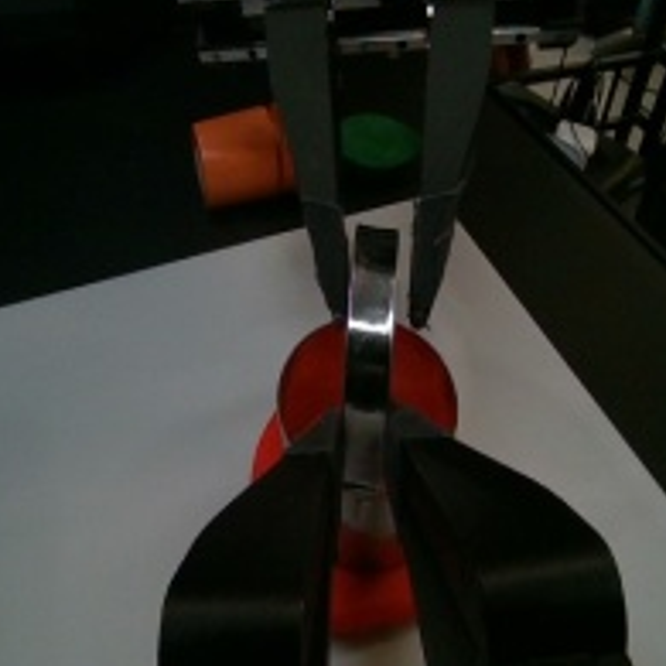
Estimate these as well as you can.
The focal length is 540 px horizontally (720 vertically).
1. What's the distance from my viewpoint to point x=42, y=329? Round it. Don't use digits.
twenty-four centimetres
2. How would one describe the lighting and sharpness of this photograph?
The photograph is dimly lit and somewhat blurry.
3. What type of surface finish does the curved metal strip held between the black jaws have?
Smooth and shiny
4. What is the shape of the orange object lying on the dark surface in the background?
It is roughly cylindrical, like a cup lying on its side.
